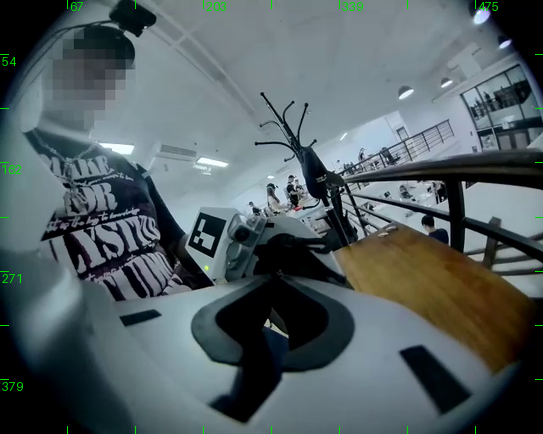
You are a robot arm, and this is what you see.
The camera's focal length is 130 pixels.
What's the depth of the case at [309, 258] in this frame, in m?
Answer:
approximately 0.122 m
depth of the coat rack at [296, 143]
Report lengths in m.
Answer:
approximately 0.674 m
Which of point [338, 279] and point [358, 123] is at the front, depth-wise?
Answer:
point [338, 279]
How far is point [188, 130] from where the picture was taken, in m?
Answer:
approximately 2.228 m
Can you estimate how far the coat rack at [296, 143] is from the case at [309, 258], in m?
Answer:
approximately 0.711 m
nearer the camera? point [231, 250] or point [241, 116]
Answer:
point [231, 250]
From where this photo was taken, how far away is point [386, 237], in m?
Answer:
approximately 0.523 m
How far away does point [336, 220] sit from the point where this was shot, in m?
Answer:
approximately 0.718 m
